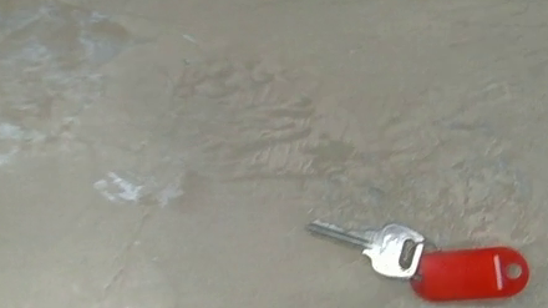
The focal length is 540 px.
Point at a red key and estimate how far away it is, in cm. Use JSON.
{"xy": [471, 274], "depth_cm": 23.0}
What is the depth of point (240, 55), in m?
0.270
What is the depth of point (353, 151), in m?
0.257
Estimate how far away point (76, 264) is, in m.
0.269
